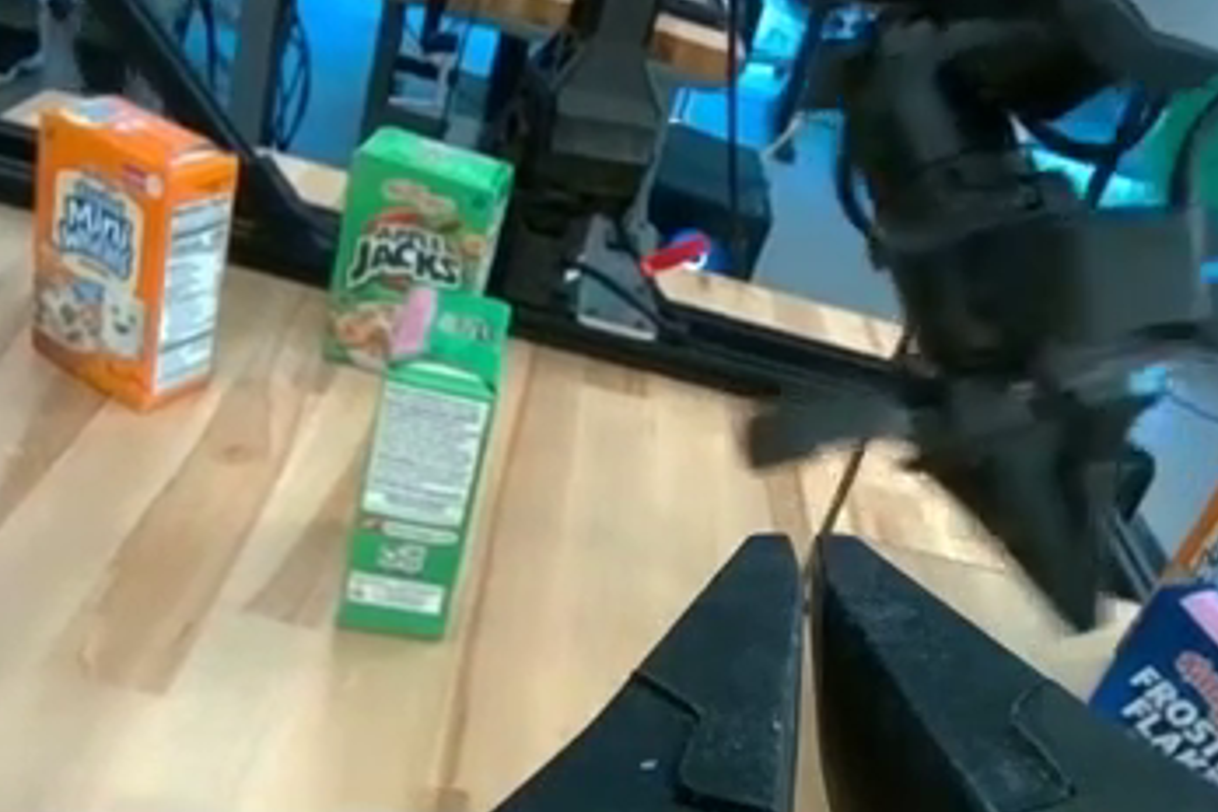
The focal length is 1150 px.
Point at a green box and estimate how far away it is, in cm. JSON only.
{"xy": [449, 351], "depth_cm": 41.1}
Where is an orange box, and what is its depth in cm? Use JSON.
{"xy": [131, 180], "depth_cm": 48.6}
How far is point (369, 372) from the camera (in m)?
0.620
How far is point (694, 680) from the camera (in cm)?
7.6
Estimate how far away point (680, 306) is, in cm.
77.2
